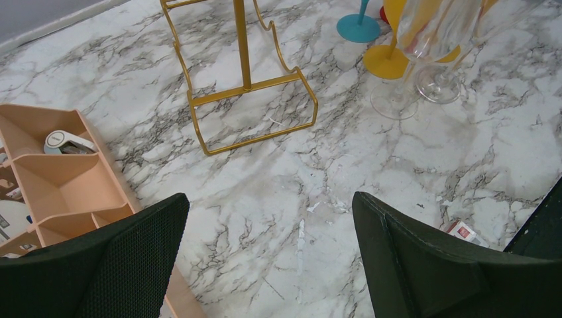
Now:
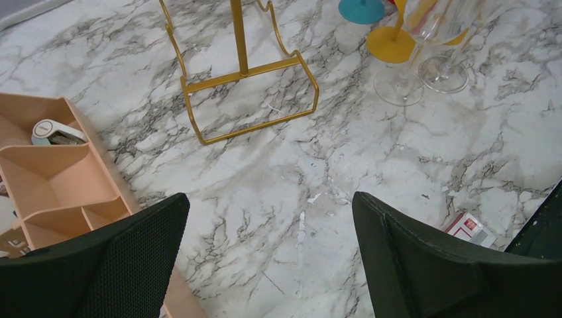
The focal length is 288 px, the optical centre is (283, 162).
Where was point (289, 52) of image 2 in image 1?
[290, 68]
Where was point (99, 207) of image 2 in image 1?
[107, 213]
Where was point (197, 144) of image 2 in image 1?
[201, 154]
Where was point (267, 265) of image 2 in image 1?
[268, 271]
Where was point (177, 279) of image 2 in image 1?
[180, 284]
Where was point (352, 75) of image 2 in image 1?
[350, 91]
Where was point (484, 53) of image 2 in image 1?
[474, 71]
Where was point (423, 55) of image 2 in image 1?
[416, 71]
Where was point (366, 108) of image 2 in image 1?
[363, 121]
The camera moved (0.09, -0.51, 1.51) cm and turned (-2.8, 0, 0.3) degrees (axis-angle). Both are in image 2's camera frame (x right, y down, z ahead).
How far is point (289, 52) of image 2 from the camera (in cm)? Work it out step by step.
Match in image 1: (290, 68)
Lens distortion: small
With the camera's turn undone = (290, 68) rotated by (2.8, 0, -0.3) degrees = (290, 52)
Disparity in x = 290 - 289 = 1 px, too small to triangulate
Estimated depth ≈ 42.7 cm
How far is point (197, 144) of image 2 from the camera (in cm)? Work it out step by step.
Match in image 1: (201, 154)
Lens distortion: small
With the camera's turn undone = (201, 154) rotated by (2.8, 0, -0.3) degrees = (201, 140)
Disparity in x = 201 - 197 = 4 px, too small to triangulate
Estimated depth ≈ 36.1 cm
